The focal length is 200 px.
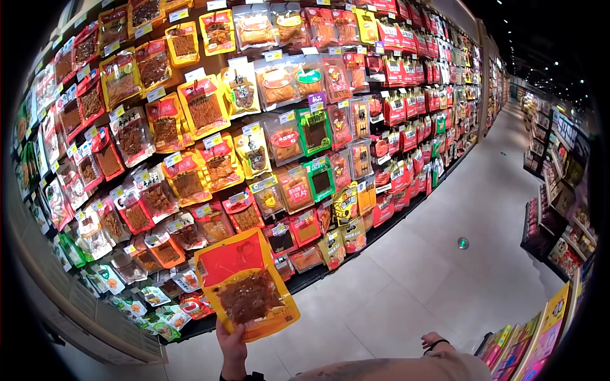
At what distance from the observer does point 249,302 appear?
0.360 metres

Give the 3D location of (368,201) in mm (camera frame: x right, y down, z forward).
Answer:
(515, 134, 1518)

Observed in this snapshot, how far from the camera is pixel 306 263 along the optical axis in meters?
1.470

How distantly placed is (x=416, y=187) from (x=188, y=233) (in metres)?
2.226

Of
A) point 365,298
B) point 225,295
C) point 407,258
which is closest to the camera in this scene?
point 225,295

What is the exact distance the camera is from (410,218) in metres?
1.931

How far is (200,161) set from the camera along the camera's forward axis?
79.1cm

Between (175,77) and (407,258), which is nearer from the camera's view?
(175,77)

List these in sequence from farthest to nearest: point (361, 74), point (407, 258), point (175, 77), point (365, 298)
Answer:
point (407, 258)
point (365, 298)
point (361, 74)
point (175, 77)

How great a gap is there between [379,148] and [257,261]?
3.983 ft

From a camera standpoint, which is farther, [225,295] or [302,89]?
[302,89]

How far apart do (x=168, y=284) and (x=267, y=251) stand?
3.650 feet

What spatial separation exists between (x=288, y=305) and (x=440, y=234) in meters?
1.966

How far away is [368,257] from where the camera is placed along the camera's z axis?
5.375 ft

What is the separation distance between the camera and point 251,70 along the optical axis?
727 mm

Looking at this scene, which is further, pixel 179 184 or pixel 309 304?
pixel 309 304

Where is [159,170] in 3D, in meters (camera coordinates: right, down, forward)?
(-0.654, -0.066, 0.696)

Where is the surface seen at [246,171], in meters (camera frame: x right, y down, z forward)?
(-0.290, -0.071, 0.948)

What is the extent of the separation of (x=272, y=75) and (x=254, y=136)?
0.308 m

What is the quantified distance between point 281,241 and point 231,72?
3.468ft

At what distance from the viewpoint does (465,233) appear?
1650 millimetres

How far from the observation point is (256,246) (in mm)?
409

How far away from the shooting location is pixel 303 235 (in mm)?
1315
